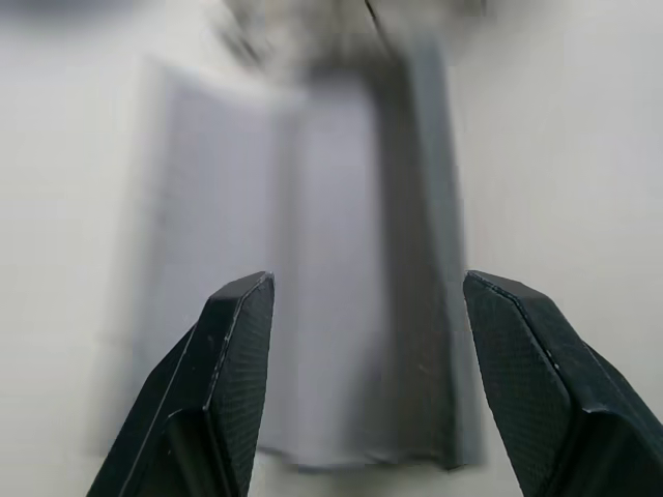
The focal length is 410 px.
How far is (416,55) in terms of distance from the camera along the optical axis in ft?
0.58

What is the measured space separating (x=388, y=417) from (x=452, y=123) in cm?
11.3

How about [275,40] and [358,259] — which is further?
[275,40]

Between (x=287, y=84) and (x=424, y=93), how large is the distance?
0.06 m

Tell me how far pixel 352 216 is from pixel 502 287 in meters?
0.09

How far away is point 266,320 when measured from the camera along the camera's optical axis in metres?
0.10

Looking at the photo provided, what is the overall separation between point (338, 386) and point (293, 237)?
0.193ft

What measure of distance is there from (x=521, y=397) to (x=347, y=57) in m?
0.16

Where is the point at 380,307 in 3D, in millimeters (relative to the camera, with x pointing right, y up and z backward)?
(17, -20, -144)

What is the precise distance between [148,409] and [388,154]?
132 millimetres

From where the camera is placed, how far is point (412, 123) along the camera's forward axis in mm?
168

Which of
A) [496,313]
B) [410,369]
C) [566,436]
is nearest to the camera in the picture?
[566,436]

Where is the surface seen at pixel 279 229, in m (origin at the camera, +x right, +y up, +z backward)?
(-0.021, 0.008, -0.165)

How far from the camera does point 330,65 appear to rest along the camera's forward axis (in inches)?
7.35

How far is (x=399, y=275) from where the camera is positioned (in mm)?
147

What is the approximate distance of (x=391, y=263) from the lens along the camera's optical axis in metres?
0.15

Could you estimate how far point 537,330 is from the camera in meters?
0.07

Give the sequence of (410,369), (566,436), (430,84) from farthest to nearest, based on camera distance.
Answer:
(430,84)
(410,369)
(566,436)

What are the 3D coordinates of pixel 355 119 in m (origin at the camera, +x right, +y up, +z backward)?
(0.010, 0.055, -0.175)

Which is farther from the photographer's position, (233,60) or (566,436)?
(233,60)

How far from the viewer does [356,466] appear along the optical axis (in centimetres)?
13.0

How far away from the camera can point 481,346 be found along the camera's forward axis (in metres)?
0.09

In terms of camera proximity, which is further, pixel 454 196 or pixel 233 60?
pixel 233 60
